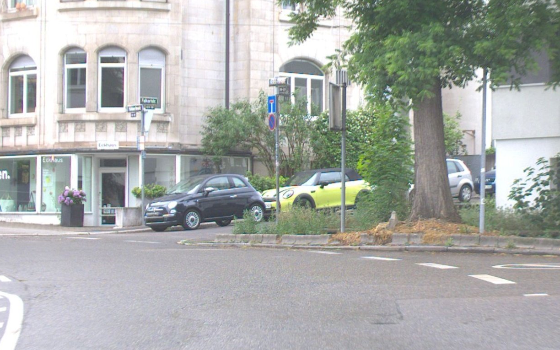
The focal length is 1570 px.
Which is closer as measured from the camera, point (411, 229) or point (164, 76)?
point (411, 229)

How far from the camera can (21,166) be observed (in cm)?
5109

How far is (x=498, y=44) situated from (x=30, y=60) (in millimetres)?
29540

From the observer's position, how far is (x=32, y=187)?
177 ft

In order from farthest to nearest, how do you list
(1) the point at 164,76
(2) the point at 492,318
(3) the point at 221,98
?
(1) the point at 164,76 → (3) the point at 221,98 → (2) the point at 492,318

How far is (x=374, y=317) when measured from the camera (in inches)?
578

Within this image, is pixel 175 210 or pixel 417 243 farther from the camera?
pixel 175 210

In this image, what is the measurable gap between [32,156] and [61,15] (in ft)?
16.7

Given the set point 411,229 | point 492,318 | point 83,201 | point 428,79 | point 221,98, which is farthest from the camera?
point 221,98

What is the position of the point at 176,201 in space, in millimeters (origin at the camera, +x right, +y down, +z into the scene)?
(-2804, 724, 42585)

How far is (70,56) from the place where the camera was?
50681 millimetres

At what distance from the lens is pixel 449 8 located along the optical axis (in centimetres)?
2760

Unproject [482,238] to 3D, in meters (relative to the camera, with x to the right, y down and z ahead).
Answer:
(3.51, 1.09, 27.09)

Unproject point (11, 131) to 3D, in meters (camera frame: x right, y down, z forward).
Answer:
(-9.13, -1.47, 53.69)

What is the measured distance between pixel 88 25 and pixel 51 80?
2723 millimetres

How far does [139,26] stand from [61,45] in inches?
129

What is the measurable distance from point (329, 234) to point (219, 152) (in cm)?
2098

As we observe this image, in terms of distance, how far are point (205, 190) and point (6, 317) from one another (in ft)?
90.5

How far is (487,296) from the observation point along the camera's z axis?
53.9 ft

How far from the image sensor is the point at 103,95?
5007cm

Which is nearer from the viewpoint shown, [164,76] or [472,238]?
[472,238]

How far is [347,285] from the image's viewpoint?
18.3 metres

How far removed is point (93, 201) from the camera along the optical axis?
160ft
